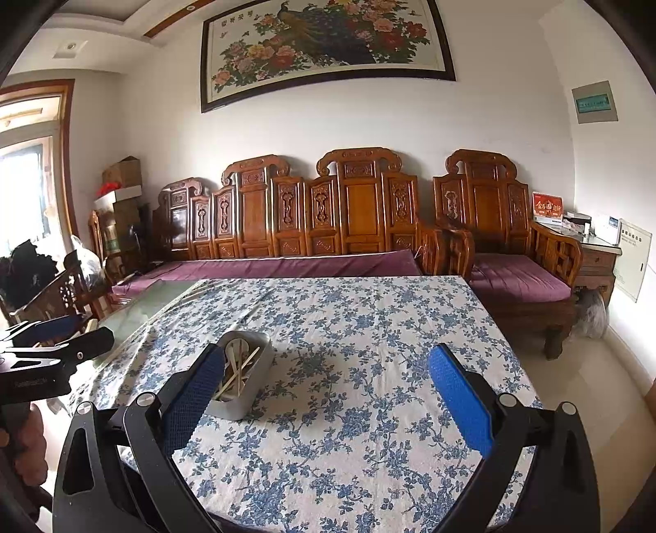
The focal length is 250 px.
Measured from the camera, pixel 326,480 is 27 centimetres away.
The estimated depth of pixel 251,377 from the camera is 42 centimetres.
The z-distance from the camera to pixel 465,125 is 122 centimetres.
In camera coordinates, pixel 440,474 has a depth of 25 centimetres.
Along the camera's viewing axis, pixel 417,82 is 118 centimetres out.
The estimated depth of pixel 188,141 from the camera is 158 centimetres.
From pixel 465,125 to pixel 326,480 it is 180 centimetres.
The straight-line distance between pixel 261,379 and pixel 417,82 is 176 centimetres.
